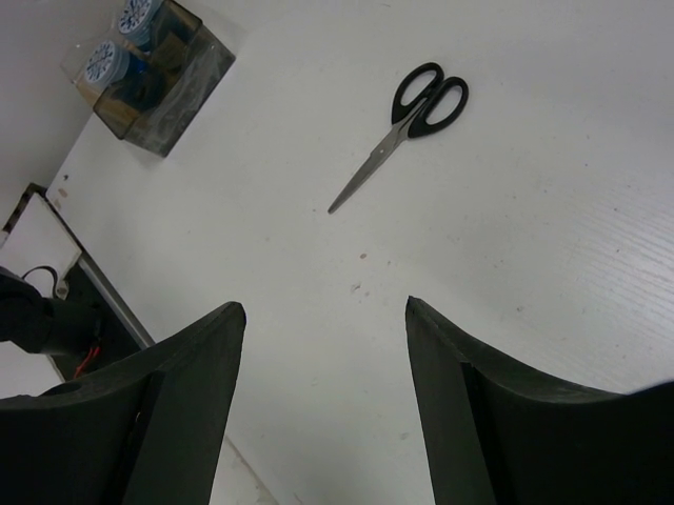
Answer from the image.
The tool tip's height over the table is eighteen centimetres.
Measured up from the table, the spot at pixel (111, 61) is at seven centimetres.
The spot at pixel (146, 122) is five centimetres above the table.
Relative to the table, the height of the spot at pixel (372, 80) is zero centimetres.
